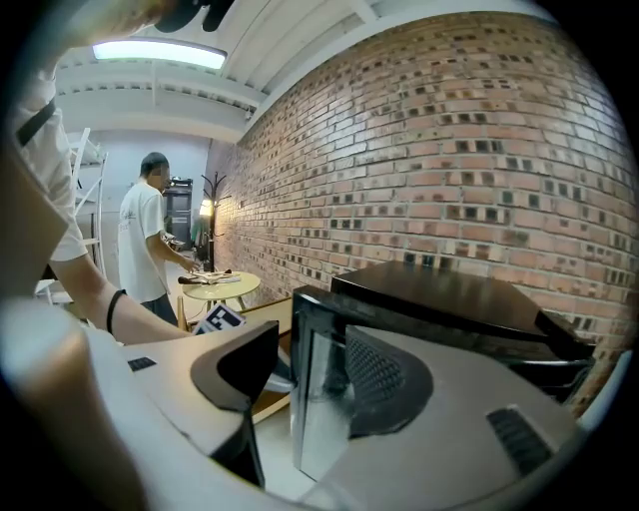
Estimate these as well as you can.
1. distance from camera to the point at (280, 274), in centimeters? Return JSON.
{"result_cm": 117.4}
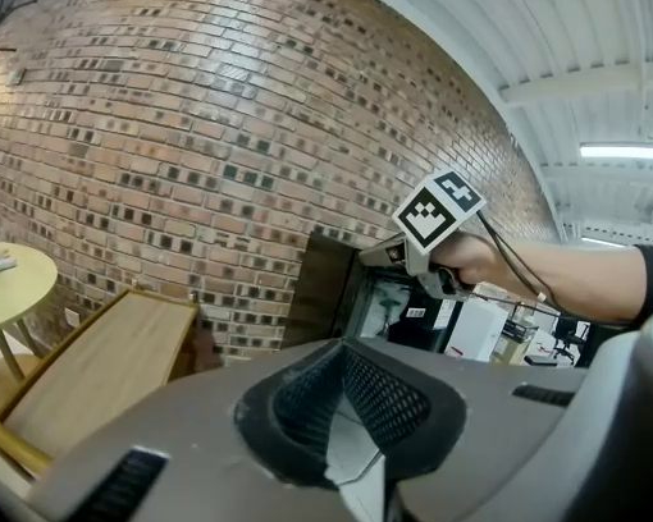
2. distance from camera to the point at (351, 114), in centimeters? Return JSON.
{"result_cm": 67.6}
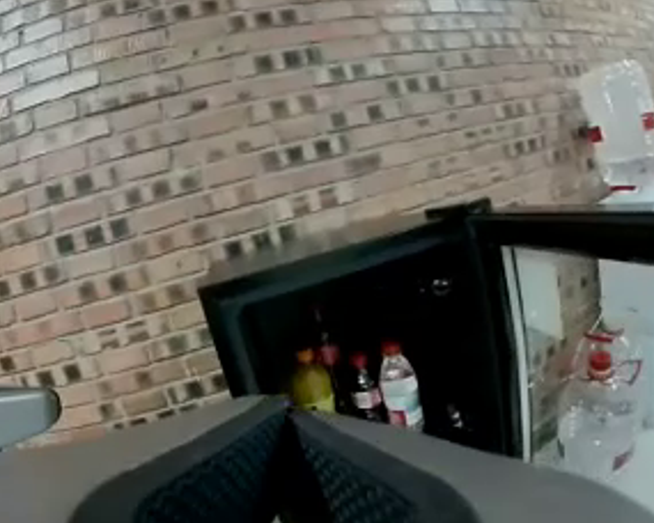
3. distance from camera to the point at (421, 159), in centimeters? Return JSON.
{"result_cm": 90.4}
